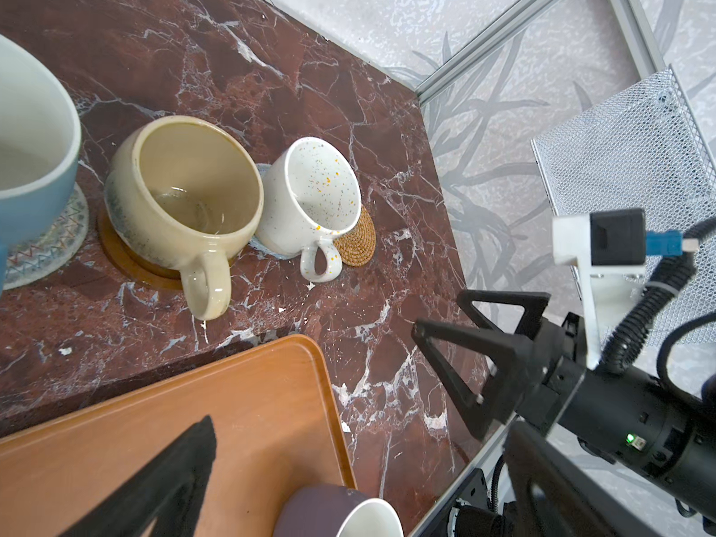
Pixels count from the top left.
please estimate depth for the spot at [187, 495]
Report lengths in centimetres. approx. 8.3 centimetres
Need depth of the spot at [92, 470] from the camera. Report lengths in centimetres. approx. 20.5 centimetres
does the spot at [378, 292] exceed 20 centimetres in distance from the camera yes
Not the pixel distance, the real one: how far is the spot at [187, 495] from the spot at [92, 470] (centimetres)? approx. 19.3 centimetres
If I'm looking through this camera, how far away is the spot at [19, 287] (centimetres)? approx. 20.4 centimetres
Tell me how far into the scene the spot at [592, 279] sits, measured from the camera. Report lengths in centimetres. approx. 18.5 centimetres
